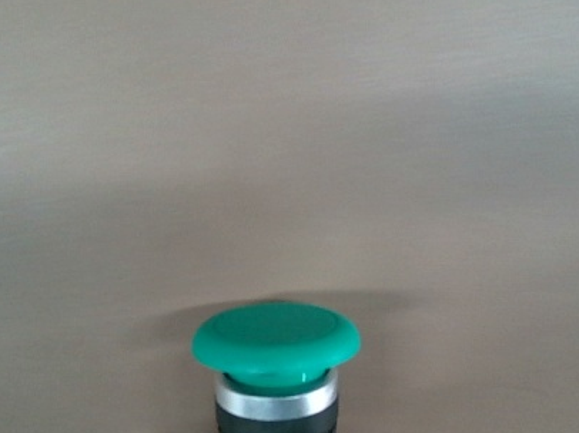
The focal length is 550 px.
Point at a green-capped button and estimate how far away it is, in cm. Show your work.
Location: (274, 346)
Edges: (193, 348), (358, 348)
Apparent span = 358 - 193 = 165 px
Real span ≈ 3.8 cm
Distance from the camera = focal length · real span / apparent span = 550 · 3.8 / 165 = 12.7 cm
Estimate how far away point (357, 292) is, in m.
0.157
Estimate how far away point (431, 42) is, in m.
0.142
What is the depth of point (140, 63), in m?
0.136
